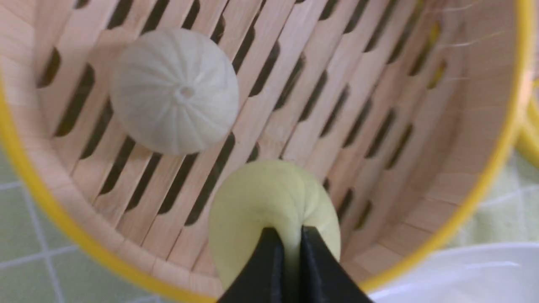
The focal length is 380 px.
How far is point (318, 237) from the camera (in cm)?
10.7
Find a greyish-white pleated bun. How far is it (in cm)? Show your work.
Location: (175, 90)
Endpoints: (109, 91), (238, 91)
Span in pixels = 238 - 109 = 129 px
True span ≈ 5.1 cm
Depth = focal length * true span / span in pixels = 380 * 5.1 / 129 = 15.0 cm
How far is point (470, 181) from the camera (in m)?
0.187
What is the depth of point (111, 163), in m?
0.174
